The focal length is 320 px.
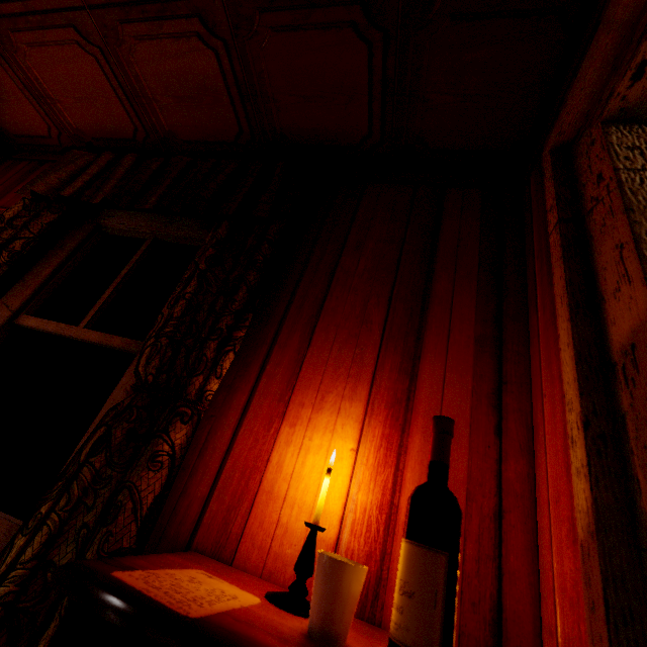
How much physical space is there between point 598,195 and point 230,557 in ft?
4.77

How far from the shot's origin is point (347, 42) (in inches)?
61.0

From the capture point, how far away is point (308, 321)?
1463 mm

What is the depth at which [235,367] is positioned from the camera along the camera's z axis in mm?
1381

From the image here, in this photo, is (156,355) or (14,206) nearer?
(156,355)

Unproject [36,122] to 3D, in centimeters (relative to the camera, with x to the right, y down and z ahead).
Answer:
(-223, -156, 251)

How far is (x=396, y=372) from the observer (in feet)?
4.19

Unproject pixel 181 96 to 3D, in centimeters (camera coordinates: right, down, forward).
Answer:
(-88, -141, 200)

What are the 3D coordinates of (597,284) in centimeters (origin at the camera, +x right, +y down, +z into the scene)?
(63, -9, 75)

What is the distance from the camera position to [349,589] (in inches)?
25.7

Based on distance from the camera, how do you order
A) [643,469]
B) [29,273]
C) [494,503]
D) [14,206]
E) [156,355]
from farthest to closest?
[14,206] → [29,273] → [156,355] → [494,503] → [643,469]

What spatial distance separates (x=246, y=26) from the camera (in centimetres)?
161

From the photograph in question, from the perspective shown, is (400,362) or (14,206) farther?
(14,206)

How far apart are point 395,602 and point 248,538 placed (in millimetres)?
599

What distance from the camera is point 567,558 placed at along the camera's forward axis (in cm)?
79

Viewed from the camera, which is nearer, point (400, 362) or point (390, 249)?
point (400, 362)

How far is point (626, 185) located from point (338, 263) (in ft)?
3.58

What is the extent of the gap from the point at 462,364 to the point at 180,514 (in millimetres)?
1148

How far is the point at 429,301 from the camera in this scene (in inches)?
56.8

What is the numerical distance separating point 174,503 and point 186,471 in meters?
0.10

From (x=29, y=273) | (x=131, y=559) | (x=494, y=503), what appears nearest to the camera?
(x=131, y=559)

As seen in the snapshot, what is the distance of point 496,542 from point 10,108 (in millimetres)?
3991

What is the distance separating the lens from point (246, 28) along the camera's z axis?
5.31ft
